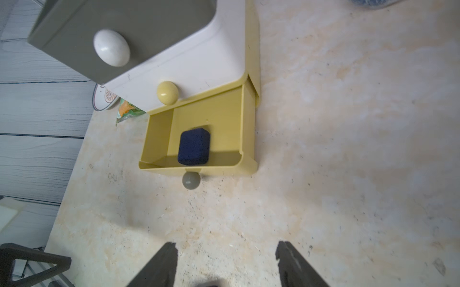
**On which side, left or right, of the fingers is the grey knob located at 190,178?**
left

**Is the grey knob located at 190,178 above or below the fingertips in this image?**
Above.

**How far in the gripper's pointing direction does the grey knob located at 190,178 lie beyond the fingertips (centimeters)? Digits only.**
14.1

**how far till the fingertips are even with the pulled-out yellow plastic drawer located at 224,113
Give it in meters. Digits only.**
0.232

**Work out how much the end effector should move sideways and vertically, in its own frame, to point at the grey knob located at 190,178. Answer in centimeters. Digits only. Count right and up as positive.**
-5.8, -5.5

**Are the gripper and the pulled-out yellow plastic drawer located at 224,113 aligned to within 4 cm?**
Yep.

